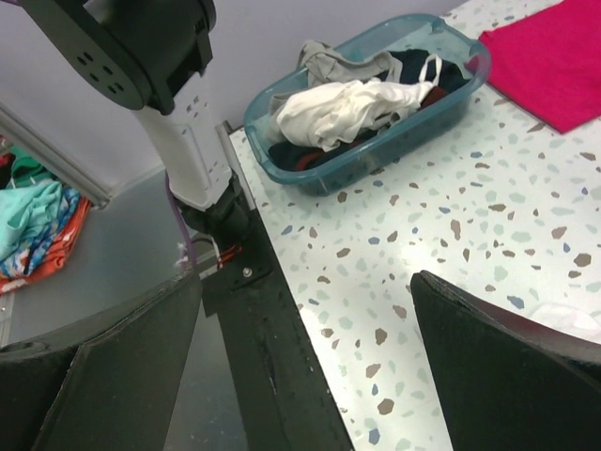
Operator: What's the length of the vector from the spot at (14, 115) to the spot at (300, 268)?
1: 10.7 inches
2: 21.5 inches
Robot: 2
Operator: Checking: how far is the spot at (285, 355) from the red cloth at pixel (554, 56)?
1: 47.2 inches
2: 23.6 inches
3: 5.9 inches
4: 11.8 inches
Robot: 2
Operator: Which one is deeper in the image, the spot at (300, 268) or the spot at (510, 36)?
1: the spot at (510, 36)
2: the spot at (300, 268)
Robot: 1
Operator: Compute the depth of the red cloth at pixel (554, 56) in camera coordinates.
1: 22.2 inches
2: 10.4 inches
Robot: 1
Operator: Which is the far one, the spot at (28, 287) or the spot at (523, 286)?
1: the spot at (523, 286)
2: the spot at (28, 287)
Robot: 2
Operator: From the camera, how far is the spot at (14, 115)?
1: 13.0 inches
2: 24.0 inches
Robot: 2
Operator: how far away is the spot at (28, 287) from the spot at (523, 286)
1: 9.8 inches
2: 5.3 inches
3: 17.9 inches
4: 32.9 inches
Robot: 4
